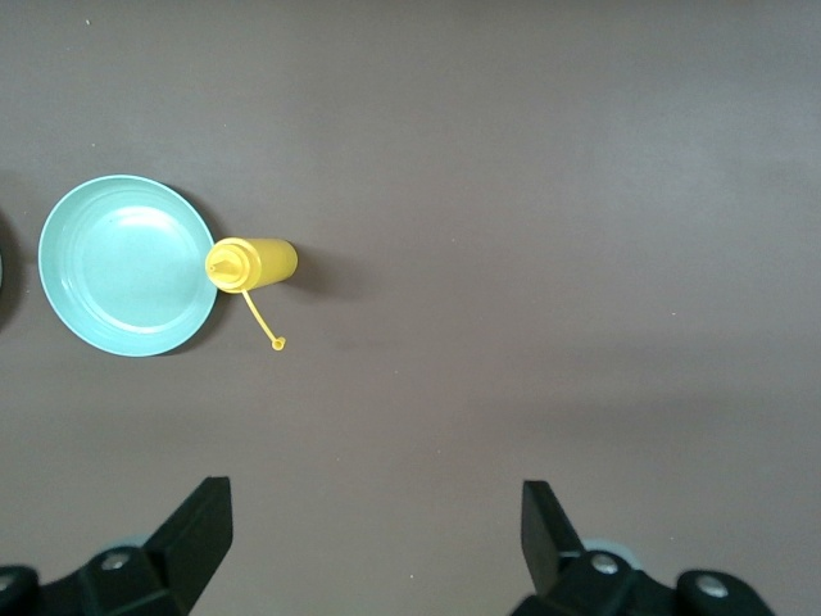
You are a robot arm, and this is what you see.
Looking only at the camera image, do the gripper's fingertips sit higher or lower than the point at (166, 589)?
The gripper's fingertips are higher in the camera image.
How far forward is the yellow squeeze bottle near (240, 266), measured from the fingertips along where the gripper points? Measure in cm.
Roughly 25.8 centimetres.
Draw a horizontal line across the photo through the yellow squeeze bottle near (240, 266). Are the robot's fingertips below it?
Yes.
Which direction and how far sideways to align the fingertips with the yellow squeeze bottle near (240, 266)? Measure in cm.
My estimate is 13.0 centimetres to the left.
